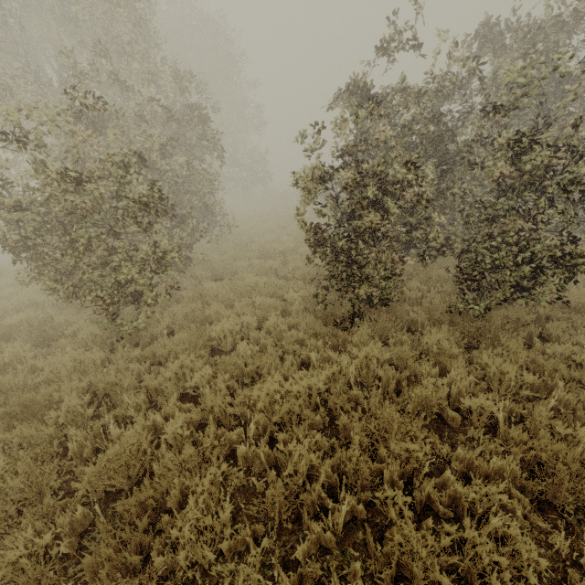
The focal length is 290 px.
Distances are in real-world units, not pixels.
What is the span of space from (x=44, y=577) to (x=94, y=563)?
506 mm

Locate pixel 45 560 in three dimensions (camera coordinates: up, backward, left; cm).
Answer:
(-264, -288, 243)

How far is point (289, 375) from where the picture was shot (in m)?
4.79

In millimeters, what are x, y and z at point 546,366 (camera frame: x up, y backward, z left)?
(-1112, -4367, -3787)

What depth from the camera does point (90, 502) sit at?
3.38 meters

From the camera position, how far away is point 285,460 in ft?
11.5

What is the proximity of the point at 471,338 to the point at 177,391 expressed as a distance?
552cm

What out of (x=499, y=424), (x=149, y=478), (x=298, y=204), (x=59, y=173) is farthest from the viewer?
(x=298, y=204)

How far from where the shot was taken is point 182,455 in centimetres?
294

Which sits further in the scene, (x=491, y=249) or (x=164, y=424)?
(x=491, y=249)

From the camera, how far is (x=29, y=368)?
5.43 metres

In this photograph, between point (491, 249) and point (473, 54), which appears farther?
point (473, 54)

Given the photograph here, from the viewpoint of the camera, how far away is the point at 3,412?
398cm

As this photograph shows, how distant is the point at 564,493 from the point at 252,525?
309cm

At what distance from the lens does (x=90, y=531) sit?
3090 millimetres

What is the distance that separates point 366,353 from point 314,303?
2312 mm

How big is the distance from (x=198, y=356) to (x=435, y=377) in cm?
420

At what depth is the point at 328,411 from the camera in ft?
14.4

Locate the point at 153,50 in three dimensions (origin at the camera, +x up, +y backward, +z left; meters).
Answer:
(8.18, -9.90, 4.72)

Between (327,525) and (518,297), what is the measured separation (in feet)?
16.8

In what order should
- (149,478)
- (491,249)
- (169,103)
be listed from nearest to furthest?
1. (149,478)
2. (491,249)
3. (169,103)

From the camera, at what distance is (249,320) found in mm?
6285

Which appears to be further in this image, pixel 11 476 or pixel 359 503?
pixel 11 476
